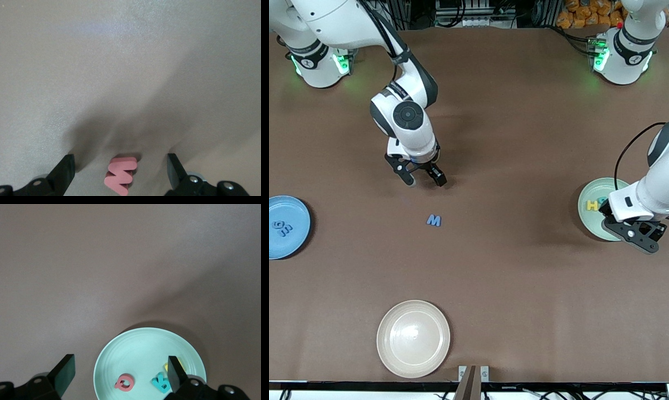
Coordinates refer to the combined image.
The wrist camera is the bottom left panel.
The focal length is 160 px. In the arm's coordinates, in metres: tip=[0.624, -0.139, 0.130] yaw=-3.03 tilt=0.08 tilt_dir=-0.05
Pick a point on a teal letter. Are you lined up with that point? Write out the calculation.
Teal letter: at (161, 383)
Spot straight below the gripper: (131, 334)
Error right in the image: about 0.054 m
Error up in the image: about -0.096 m
Image right, in the arm's axes = (cos(yaw), sin(yaw)) = (cos(-3.03), sin(-3.03)) = (-0.994, -0.111)
Image up, in the arm's axes = (-sin(yaw), cos(yaw)) = (0.111, -0.994)
Move = error right * image right + error up * image up = 0.054 * (-0.994, -0.111) + (-0.096) * (0.111, -0.994) = (-0.064, 0.089) m
Goal = tip + move = (0.624, -0.139) + (-0.064, 0.089) = (0.560, -0.050) m
Distance to move = sqrt((-0.064)^2 + 0.089^2) = 0.110 m
Lined up (within 0.02 m)? 0.110 >= 0.02, so no
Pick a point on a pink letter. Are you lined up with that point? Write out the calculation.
Pink letter: at (124, 383)
Spot straight below the gripper: (131, 334)
Error right in the image: about -0.017 m
Error up in the image: about -0.103 m
Image right, in the arm's axes = (cos(yaw), sin(yaw)) = (cos(-3.03), sin(-3.03)) = (-0.994, -0.111)
Image up, in the arm's axes = (-sin(yaw), cos(yaw)) = (0.111, -0.994)
Move = error right * image right + error up * image up = -0.017 * (-0.994, -0.111) + (-0.103) * (0.111, -0.994) = (0.005, 0.104) m
Goal = tip + move = (0.624, -0.139) + (0.005, 0.104) = (0.629, -0.035) m
Distance to move = sqrt(0.005^2 + 0.104^2) = 0.104 m
Lined up (within 0.02 m)? 0.104 >= 0.02, so no
